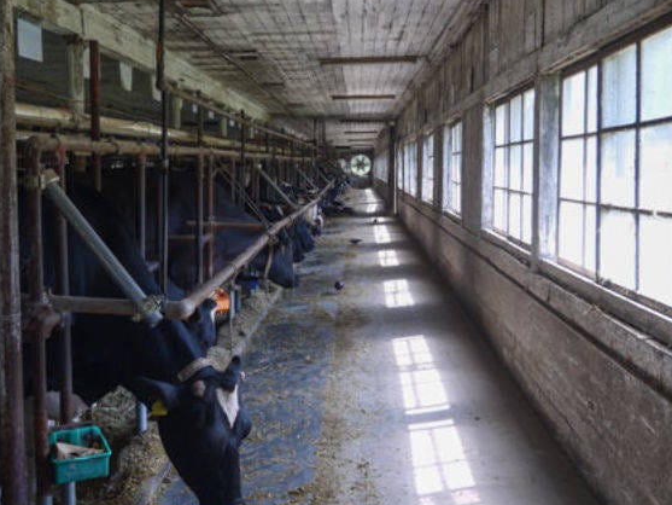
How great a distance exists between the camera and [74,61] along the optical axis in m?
6.49

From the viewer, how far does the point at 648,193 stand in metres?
3.35

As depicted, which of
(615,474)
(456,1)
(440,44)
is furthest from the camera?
(440,44)

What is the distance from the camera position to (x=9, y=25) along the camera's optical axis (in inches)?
83.3

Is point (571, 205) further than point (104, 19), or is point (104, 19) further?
point (104, 19)

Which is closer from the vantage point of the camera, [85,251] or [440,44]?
[85,251]

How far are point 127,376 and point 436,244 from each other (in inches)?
340

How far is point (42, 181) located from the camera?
8.29 feet

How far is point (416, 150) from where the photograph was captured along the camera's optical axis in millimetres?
15669

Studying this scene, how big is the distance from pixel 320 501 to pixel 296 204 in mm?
5614

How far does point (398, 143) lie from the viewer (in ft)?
67.8

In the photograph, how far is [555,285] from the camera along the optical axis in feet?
15.0

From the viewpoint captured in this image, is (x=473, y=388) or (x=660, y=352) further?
(x=473, y=388)

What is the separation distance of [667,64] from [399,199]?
17.9 m

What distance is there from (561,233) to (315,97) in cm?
1109

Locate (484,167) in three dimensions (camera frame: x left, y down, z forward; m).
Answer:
(-1.64, -0.94, 7.24)

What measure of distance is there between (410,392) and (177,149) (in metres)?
2.78

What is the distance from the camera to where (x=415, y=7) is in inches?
280

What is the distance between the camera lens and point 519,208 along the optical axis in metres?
6.04

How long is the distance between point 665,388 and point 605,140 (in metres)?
1.66

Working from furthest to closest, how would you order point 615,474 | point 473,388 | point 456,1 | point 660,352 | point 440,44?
point 440,44 > point 456,1 > point 473,388 > point 615,474 > point 660,352

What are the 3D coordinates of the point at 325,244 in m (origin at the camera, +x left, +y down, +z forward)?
(0.26, -0.19, 15.43)

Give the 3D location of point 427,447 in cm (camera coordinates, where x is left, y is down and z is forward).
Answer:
(-62, 132, 447)
